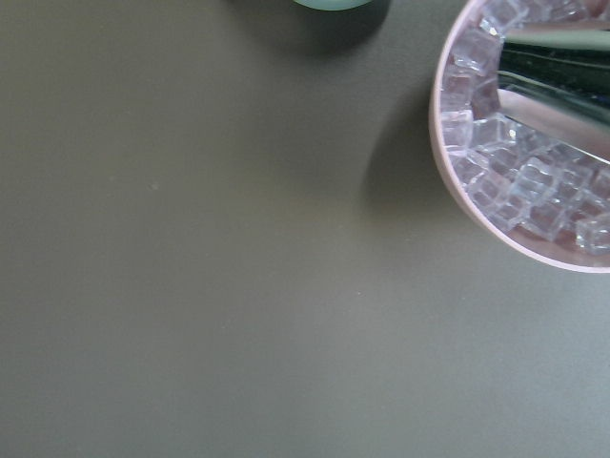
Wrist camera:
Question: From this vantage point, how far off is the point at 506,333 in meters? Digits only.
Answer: 0.352

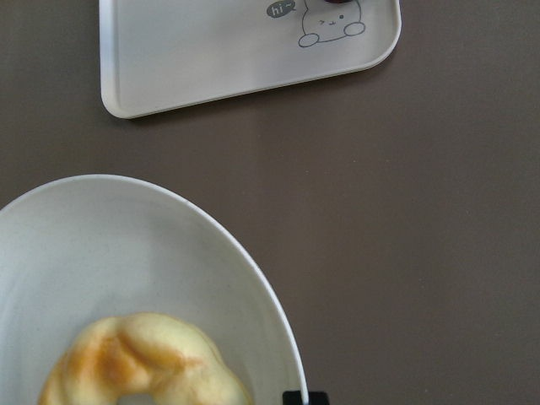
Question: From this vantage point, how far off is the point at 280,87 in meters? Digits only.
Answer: 0.356

